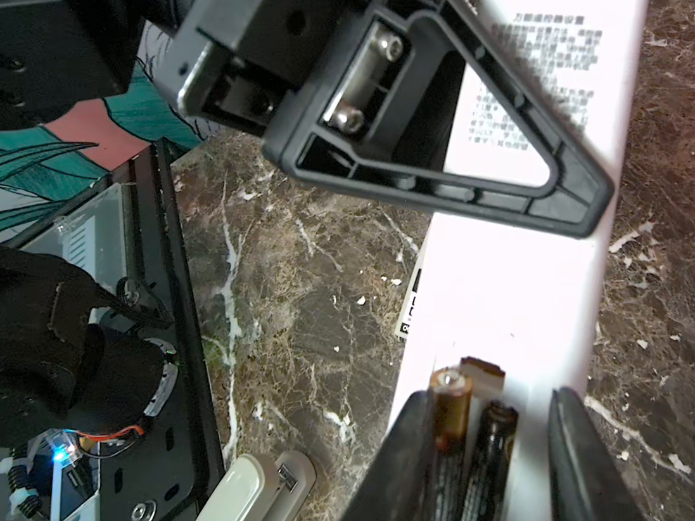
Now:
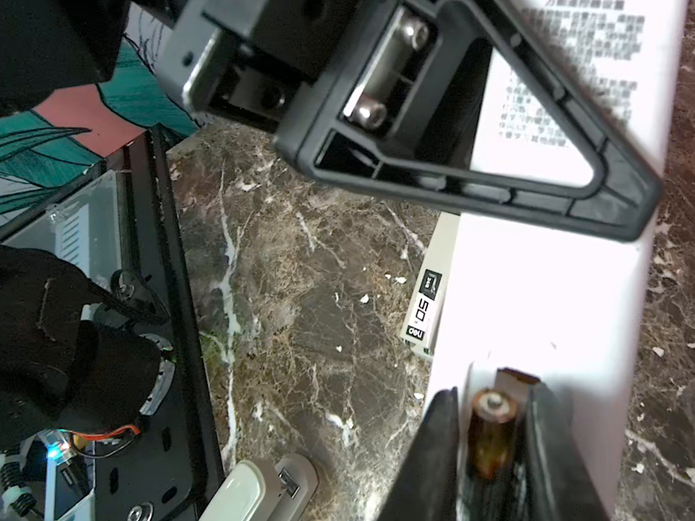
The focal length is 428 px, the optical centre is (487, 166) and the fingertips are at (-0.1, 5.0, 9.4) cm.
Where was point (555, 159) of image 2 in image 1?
[518, 161]
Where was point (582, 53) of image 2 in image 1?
[545, 64]
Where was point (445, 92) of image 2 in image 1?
[420, 100]
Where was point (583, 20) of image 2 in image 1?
[546, 34]
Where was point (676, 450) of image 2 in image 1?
[659, 437]
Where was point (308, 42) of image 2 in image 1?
[292, 54]
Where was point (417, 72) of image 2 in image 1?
[393, 81]
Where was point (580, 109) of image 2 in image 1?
[538, 115]
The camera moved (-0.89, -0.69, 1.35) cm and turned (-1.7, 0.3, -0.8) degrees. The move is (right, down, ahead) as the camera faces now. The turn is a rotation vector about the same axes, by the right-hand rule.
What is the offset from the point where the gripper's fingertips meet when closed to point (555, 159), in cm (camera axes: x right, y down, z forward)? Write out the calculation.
Match in image 1: (518, 161)
Lens distortion: small
With the camera's turn undone = (518, 161) rotated by (1.7, -0.3, 0.8) degrees = (516, 149)
Disparity in x = 516 - 555 = -39 px
Pixels from centre = 516 - 487 = 29 px
Depth = (focal length * move right - pixels from centre * move ahead) / disparity = (428 * (-0.89) - 29 * 1.35) / (-39) = (-380.92 - 39.15) / (-39) = -420.07 / (-39) = 10.8 cm
Right of the camera = (x - centre x) * depth / focal length = (555 - 487) * 10.8 / 428 = 1.7 cm
Down from the camera = (y - centre y) * depth / focal length = (159 - 166) * 10.8 / 428 = -0.2 cm
Offset = (right, down, depth) - fingertips = (1.7, -0.2, 10.8) - (-0.1, 5.0, 9.4) = (1.8, -5.2, 1.4) cm
If I closed now, would that point be between the fingertips? no
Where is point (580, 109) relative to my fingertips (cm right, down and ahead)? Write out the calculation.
Match in image 1: (538, 115)
Lens distortion: small
With the camera's turn undone = (538, 115) rotated by (1.7, -0.3, 0.8) degrees = (537, 103)
Disparity in x = 537 - 580 = -43 px
Pixels from centre = 537 - 487 = 50 px
Depth = (focal length * move right - pixels from centre * move ahead) / disparity = (428 * (-0.89) - 50 * 1.35) / (-43) = (-380.92 - 67.5) / (-43) = -448.42 / (-43) = 10.4 cm
Right of the camera = (x - centre x) * depth / focal length = (580 - 487) * 10.4 / 428 = 2.3 cm
Down from the camera = (y - centre y) * depth / focal length = (109 - 166) * 10.4 / 428 = -1.4 cm
Offset = (right, down, depth) - fingertips = (2.3, -1.4, 10.4) - (-0.1, 5.0, 9.4) = (2.4, -6.4, 1.0) cm
If I closed now, would that point be between the fingertips? no
